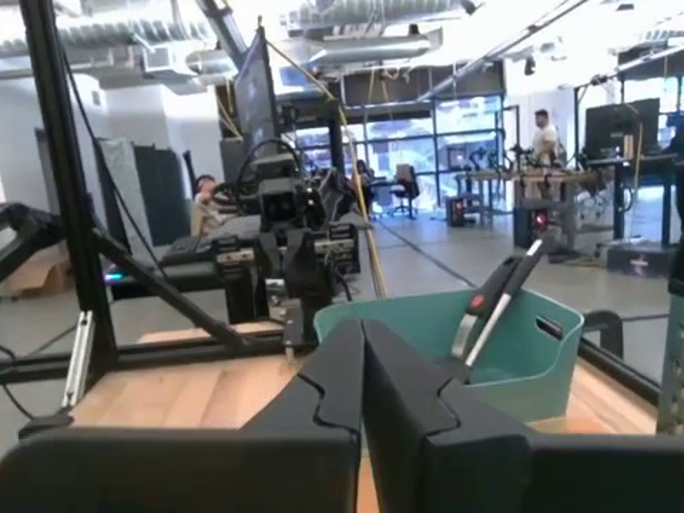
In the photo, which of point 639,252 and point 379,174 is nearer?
point 639,252

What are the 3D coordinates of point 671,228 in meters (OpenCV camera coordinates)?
(2.895, -0.243, 4.150)

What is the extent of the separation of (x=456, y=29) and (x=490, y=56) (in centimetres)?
50.3

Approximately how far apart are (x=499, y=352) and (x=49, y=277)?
5431 mm

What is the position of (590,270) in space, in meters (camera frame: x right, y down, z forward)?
(2.203, 0.121, 4.172)

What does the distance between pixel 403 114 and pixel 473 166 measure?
3.422 ft

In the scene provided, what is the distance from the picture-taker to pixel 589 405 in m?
0.550

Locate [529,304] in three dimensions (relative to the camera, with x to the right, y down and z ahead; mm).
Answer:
(233, 60, 585)

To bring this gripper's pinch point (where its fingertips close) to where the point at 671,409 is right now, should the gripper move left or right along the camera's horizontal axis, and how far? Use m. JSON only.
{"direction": "right", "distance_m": 0.262}

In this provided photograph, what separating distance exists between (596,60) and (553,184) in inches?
63.86

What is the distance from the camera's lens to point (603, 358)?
641 mm

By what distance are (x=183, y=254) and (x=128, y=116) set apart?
457.0cm

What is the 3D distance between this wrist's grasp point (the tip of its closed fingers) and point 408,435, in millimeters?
43

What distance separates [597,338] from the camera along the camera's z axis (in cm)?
71.4

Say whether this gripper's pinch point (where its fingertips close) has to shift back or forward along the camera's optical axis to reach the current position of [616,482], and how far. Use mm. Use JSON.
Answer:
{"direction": "back", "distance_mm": 75}

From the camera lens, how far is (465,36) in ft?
17.423

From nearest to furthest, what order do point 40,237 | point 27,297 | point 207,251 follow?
point 40,237 < point 207,251 < point 27,297

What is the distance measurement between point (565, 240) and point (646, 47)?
8.167 feet

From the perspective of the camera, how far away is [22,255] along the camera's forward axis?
86.1 centimetres

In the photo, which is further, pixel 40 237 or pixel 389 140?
pixel 389 140

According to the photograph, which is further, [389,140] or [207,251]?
[389,140]

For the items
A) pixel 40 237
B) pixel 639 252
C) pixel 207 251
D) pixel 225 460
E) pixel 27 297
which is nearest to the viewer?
pixel 225 460

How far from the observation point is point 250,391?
0.654m

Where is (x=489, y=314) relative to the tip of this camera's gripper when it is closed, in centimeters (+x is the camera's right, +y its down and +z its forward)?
(18.0, 5.4, 48.1)

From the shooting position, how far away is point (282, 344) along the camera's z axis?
768 mm

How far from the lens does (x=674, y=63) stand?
5.151 m

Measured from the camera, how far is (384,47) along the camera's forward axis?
202.78 inches
